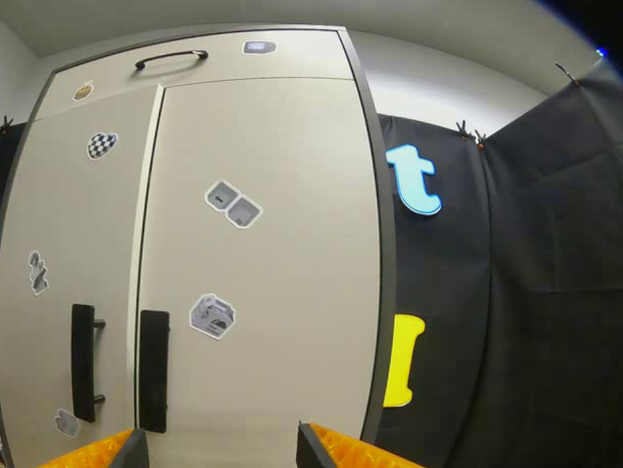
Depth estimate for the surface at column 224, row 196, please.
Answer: roughly 334mm
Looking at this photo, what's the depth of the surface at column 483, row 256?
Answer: roughly 948mm
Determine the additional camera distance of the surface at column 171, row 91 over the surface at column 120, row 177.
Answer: roughly 61mm
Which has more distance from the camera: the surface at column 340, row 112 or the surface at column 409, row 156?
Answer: the surface at column 409, row 156
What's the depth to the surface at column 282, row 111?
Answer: roughly 369mm
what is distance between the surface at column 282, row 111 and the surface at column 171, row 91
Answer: roughly 163mm
